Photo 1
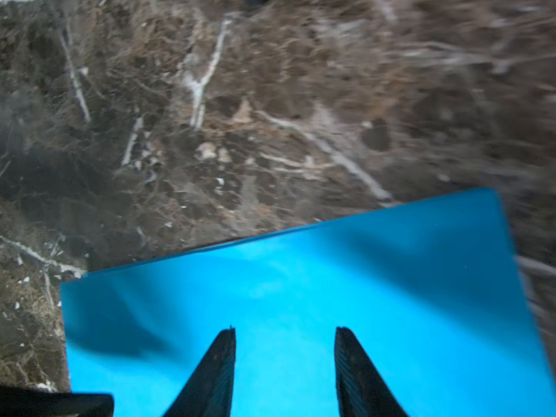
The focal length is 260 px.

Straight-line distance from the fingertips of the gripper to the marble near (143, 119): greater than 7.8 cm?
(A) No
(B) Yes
B
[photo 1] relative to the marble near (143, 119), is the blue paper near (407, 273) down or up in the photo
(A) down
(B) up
A
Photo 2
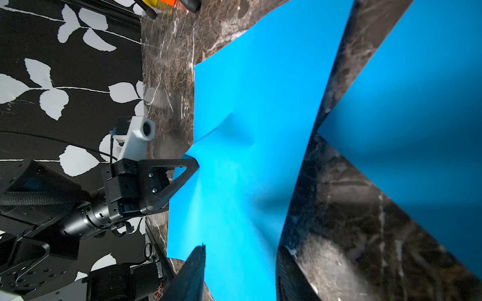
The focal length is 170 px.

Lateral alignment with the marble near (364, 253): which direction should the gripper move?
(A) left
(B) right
B
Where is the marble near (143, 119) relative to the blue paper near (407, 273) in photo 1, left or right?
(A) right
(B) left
B
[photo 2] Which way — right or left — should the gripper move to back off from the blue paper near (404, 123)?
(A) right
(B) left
B
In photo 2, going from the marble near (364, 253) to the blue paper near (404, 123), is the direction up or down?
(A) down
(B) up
B
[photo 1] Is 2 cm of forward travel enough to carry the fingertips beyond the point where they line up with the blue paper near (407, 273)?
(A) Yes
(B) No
B
